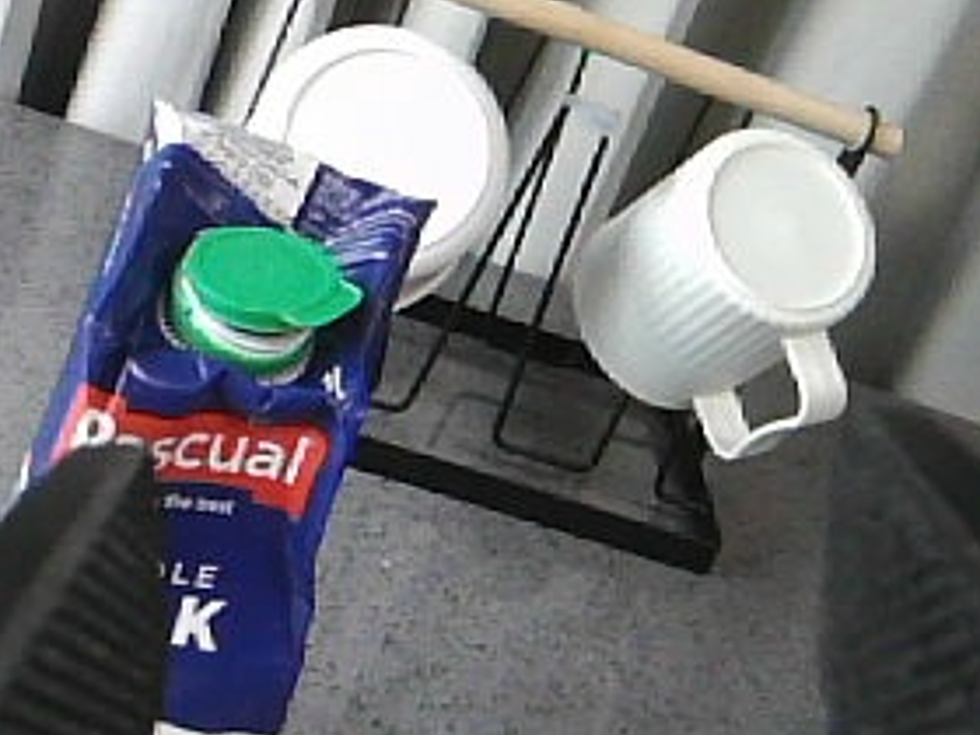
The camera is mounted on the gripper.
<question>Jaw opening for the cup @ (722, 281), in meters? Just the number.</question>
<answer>0.117</answer>
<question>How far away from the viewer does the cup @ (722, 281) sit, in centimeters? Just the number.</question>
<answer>58.6</answer>
